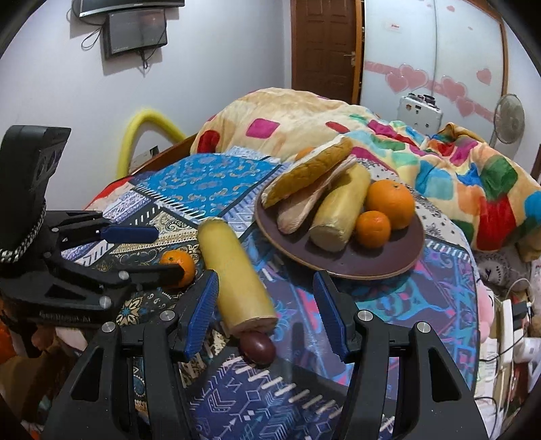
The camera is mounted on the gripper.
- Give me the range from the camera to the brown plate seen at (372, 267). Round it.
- Its depth is about 16 centimetres.
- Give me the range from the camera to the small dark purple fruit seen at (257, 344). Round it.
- Its depth is about 12 centimetres.
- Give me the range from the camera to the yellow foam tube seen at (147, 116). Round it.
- Its depth is about 100 centimetres.
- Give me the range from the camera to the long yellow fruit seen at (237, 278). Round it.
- Its depth is about 14 centimetres.
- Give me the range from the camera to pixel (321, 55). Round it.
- Its depth is about 185 centimetres.
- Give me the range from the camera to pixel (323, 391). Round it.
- Its depth is about 10 centimetres.
